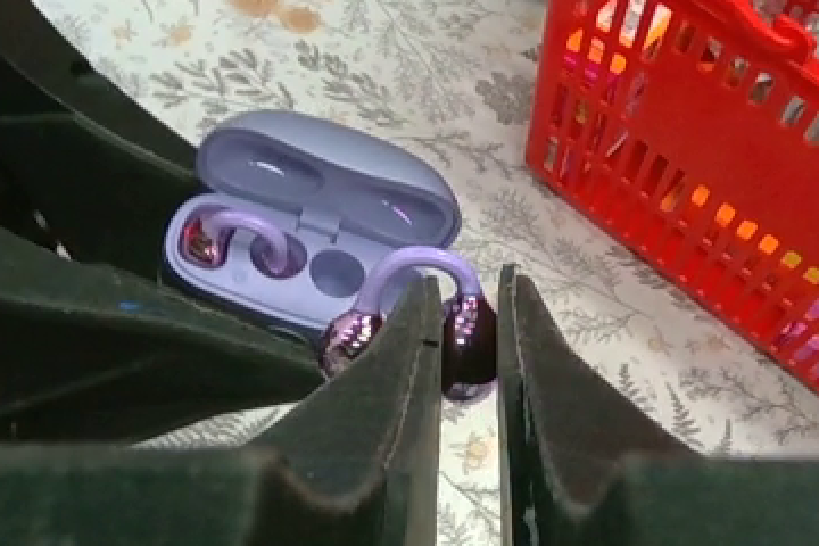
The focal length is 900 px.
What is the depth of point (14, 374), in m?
0.188
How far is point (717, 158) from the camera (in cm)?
49.4
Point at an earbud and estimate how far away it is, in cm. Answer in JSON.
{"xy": [467, 353], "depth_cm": 13.1}
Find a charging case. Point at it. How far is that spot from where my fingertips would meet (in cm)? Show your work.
Where the fingertips would meet: at (472, 298), depth ≈ 14.9 cm
Charging case: at (356, 196), depth ≈ 20.8 cm
Forward = object depth − fingertip depth = 20.8 − 14.9 = 5.9 cm
Right of the fingertips ≈ -2.8 cm
Down from the fingertips ≈ -1.6 cm
Total distance = √(forward² + right² + down²) = √(5.9² + (-2.8)² + (-1.6)²) = 6.7 cm
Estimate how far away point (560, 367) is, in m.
0.101
